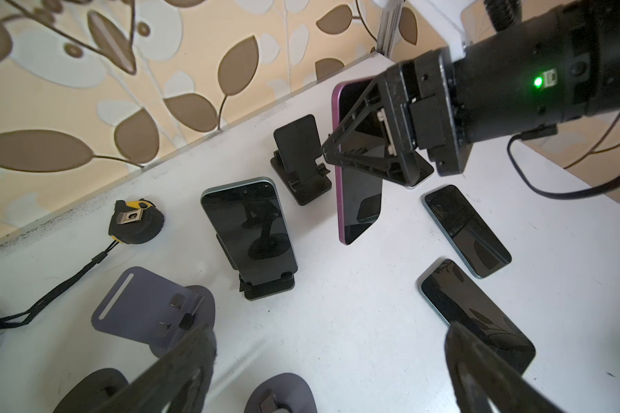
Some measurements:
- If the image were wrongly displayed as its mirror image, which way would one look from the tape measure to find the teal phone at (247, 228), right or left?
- Left.
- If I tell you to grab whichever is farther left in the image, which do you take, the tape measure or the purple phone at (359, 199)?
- The tape measure.
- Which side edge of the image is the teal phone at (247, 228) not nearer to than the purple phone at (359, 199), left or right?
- Right.
